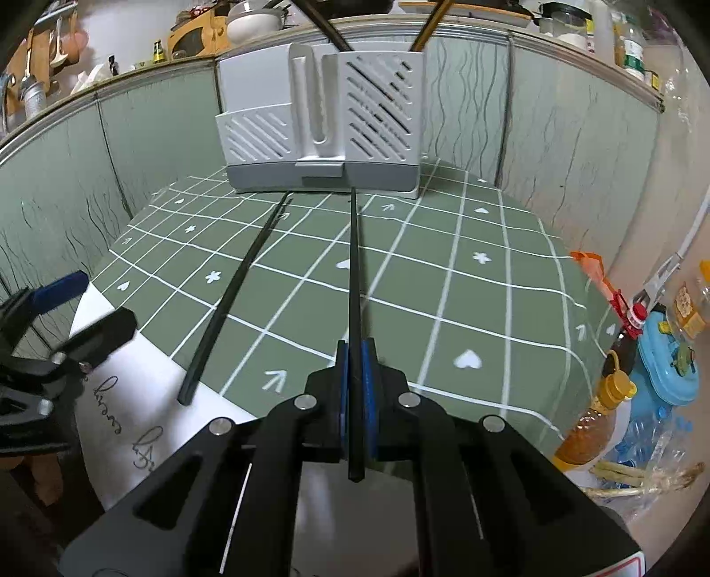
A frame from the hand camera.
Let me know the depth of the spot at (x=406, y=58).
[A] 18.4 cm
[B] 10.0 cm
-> A
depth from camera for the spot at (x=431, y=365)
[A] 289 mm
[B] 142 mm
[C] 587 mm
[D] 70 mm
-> B
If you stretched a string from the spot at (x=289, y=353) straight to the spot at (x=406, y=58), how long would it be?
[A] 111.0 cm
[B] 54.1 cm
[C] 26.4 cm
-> C
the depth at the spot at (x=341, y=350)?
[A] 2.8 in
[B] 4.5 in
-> B
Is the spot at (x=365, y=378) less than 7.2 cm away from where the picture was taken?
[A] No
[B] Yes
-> A
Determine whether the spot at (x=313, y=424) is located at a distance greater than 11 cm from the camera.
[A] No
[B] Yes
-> A
